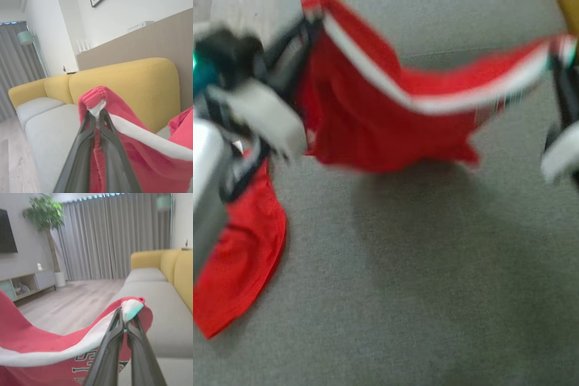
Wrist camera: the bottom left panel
How far is the surface at <185, 259> away from the potted plant at <44, 213>, in m? Return JSON.
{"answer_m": 3.02}
Less than 2 m between the lens and the surface at <49, 227>? Return JSON.
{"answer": false}
closer to camera: the surface at <101, 280> or the surface at <43, 213>? Return JSON.
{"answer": "surface at <43, 213>"}
